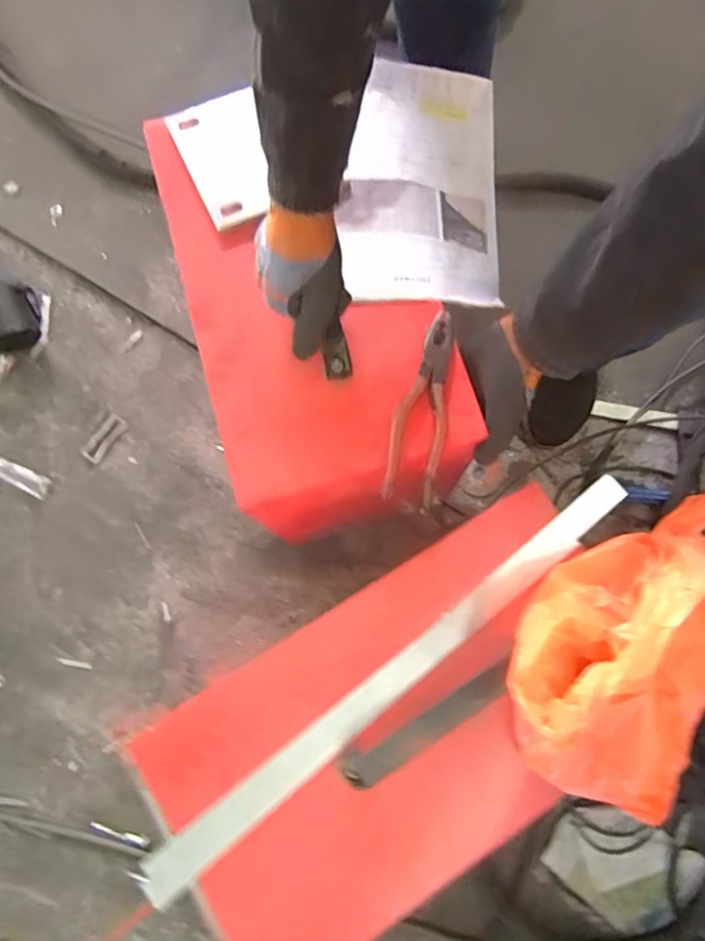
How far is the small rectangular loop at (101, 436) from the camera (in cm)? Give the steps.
Edge pixels: (121, 417), (87, 461)
True size ≈ 9.0 cm
Apparent size = √((121 − 87)² + (461 − 417)²) = 56 px
Focal length ≈ 560 px
Depth = focal length × true size / apparent size = 560 × 9.0 / 56 = 90.0 cm
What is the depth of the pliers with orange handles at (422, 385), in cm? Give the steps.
Edge pixels: (452, 329), (421, 503)
True size ≈ 17.3 cm
Apparent size = √((452 − 421)² + (503 − 329)²) = 177 px
Depth = focal length × true size / apparent size = 560 × 17.3 / 177 = 54.7 cm
